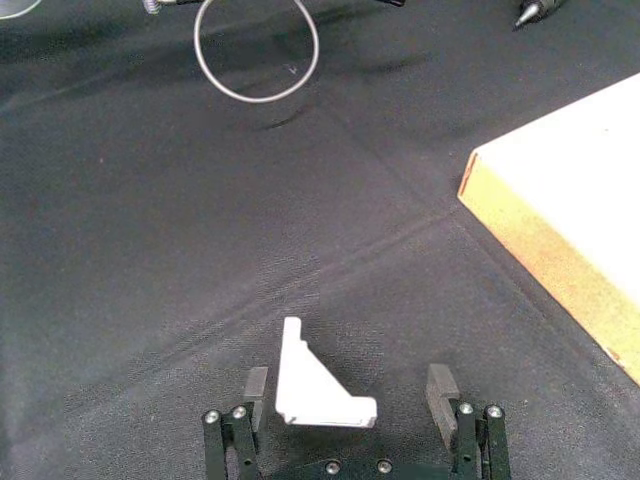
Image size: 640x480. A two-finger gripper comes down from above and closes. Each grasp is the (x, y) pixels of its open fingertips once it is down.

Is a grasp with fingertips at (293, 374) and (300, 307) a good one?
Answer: No

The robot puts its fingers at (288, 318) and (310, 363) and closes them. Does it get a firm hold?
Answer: No

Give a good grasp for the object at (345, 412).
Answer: [[261, 344], [390, 438]]

